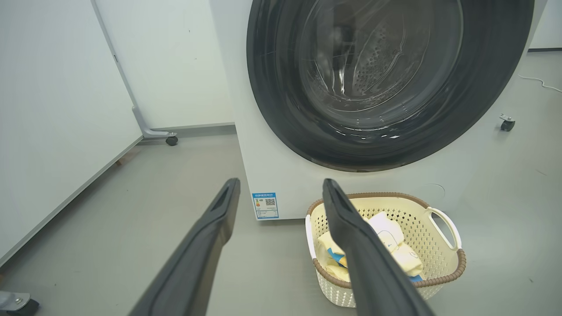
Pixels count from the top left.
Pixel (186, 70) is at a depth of 1067 millimeters.
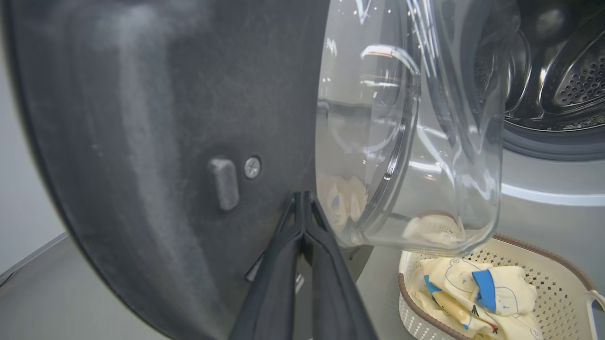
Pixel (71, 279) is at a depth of 447 millimeters.
